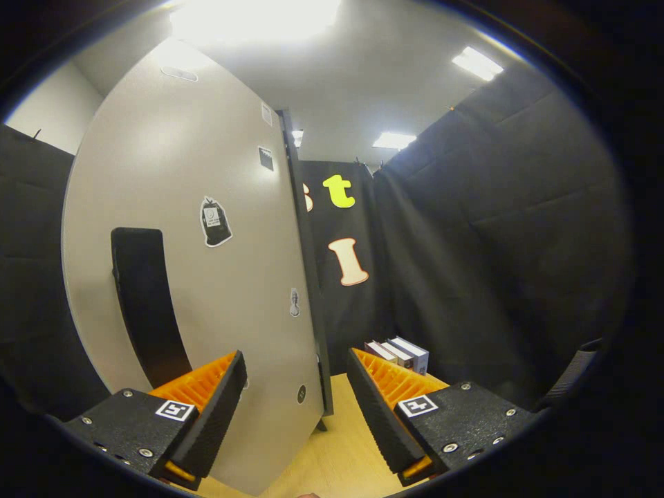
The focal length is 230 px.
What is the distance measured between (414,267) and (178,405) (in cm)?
125.2

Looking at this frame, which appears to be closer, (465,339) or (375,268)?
(465,339)

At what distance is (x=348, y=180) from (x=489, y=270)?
1193 mm

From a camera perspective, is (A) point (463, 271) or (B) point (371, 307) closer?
(A) point (463, 271)

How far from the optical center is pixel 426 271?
1.108 meters

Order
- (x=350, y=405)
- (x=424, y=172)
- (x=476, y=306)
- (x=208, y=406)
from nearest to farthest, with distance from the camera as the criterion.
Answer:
(x=208, y=406) < (x=350, y=405) < (x=476, y=306) < (x=424, y=172)

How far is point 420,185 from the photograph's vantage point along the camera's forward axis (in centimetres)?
115.9

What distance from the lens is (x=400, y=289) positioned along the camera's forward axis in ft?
4.073

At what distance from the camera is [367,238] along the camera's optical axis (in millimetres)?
1448

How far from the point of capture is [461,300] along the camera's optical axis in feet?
2.910

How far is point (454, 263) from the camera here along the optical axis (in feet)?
3.124

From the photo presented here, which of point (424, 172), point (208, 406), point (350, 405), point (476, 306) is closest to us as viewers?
point (208, 406)

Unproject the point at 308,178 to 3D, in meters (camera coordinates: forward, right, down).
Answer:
(1.533, -0.156, -0.572)

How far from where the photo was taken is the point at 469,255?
34.17 inches

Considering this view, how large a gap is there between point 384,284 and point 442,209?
0.612m

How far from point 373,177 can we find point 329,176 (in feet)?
1.072

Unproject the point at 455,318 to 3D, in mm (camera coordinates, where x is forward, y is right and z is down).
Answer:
(899, 588, 355)

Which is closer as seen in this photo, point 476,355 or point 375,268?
point 476,355

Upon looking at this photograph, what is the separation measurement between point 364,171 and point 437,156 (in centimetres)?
77.9

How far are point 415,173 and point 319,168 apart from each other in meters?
0.726

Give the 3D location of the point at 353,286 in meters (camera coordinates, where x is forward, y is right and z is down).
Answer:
(1.299, 0.126, 0.244)

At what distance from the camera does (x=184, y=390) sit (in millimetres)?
73

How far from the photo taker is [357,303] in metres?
1.261
